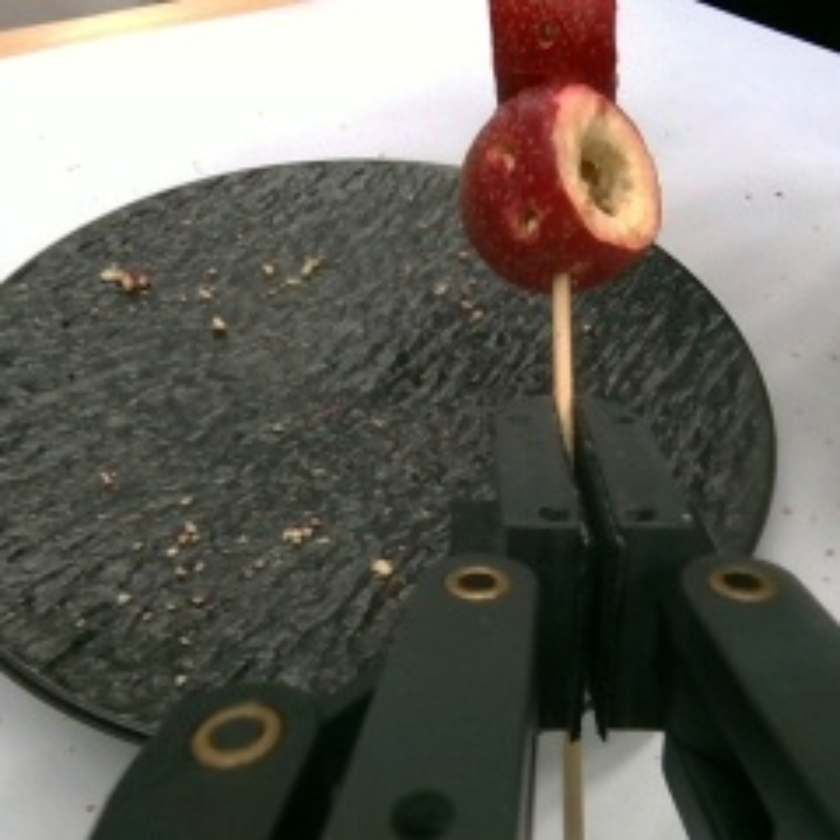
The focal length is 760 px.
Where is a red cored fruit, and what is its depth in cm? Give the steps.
Position in the image: (561, 190)
Endpoints: (463, 187), (656, 187)
Size in pixels = 656 − 463 = 193 px
Actual size ≈ 2.6 cm
Distance = focal length × actual size / size in pixels = 760 × 2.6 / 193 = 10.2 cm
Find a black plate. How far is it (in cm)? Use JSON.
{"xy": [173, 470], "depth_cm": 18.0}
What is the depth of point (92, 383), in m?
0.194
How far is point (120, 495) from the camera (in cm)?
17.1
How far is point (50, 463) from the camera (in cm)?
17.3
